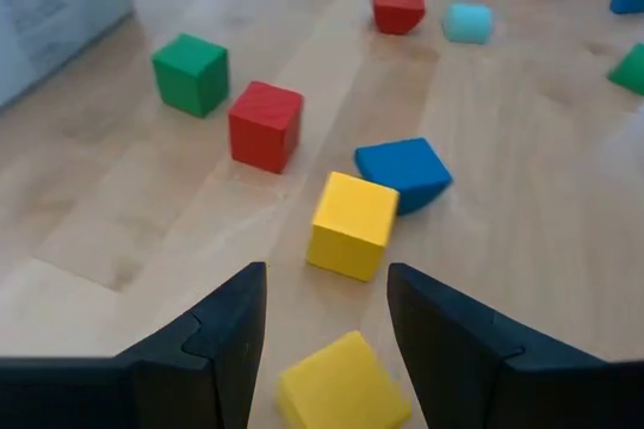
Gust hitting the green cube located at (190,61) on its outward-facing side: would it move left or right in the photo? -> right
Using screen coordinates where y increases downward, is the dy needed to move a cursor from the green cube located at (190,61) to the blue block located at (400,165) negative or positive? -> positive
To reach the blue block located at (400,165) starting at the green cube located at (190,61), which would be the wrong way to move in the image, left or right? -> left
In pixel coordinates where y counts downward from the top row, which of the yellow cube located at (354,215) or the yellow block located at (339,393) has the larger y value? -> the yellow block
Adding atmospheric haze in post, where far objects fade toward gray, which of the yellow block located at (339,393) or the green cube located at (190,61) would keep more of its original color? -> the yellow block
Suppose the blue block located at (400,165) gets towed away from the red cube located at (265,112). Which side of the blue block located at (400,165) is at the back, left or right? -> left
